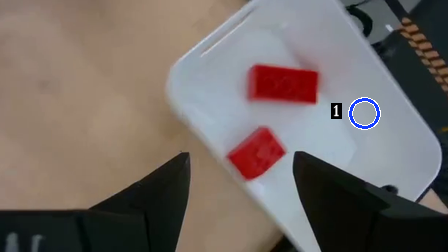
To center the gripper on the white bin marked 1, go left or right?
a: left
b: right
b

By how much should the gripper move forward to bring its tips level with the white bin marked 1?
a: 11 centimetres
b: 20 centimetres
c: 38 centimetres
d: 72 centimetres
a

